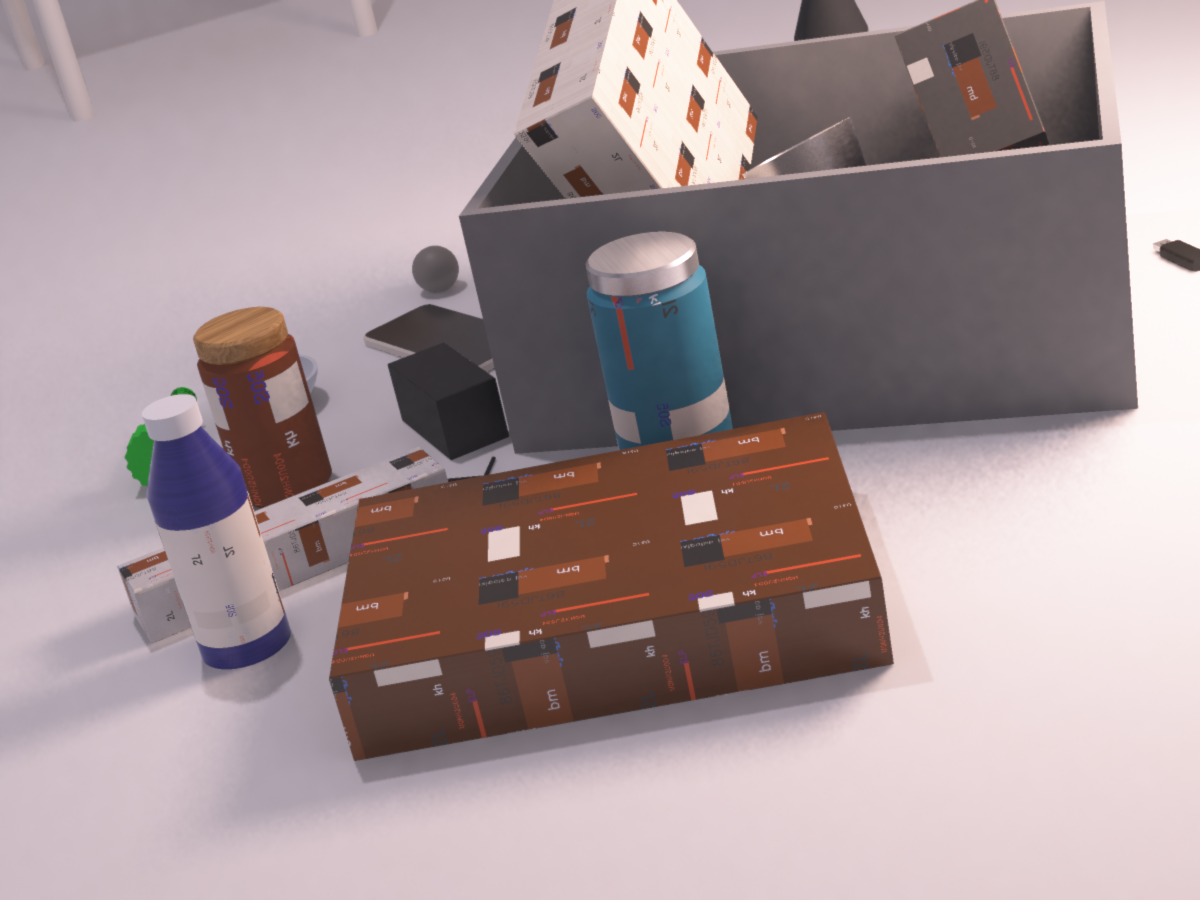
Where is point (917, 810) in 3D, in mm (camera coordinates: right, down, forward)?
(143, 162, 829)

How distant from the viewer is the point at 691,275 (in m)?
1.069

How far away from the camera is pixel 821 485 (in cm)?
100.1

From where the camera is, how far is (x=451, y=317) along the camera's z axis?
1.442 meters

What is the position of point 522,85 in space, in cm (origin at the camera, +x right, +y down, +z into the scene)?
(-8.6, -40.3, 203.6)

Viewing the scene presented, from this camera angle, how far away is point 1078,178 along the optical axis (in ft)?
3.476

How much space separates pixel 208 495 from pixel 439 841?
248mm

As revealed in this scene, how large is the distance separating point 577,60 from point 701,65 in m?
0.144

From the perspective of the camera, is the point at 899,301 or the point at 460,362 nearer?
the point at 899,301

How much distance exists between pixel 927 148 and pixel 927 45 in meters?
0.210

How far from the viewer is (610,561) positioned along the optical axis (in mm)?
971

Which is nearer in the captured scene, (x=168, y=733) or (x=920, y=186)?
(x=168, y=733)

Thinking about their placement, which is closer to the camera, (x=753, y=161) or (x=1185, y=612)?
(x=1185, y=612)

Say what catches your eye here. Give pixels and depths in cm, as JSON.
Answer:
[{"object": "box", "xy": [604, 588], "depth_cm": 94.8}]

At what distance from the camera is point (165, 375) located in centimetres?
147.0

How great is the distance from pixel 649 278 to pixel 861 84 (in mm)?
383

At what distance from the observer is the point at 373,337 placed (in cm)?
143.6

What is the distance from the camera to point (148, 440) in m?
1.260
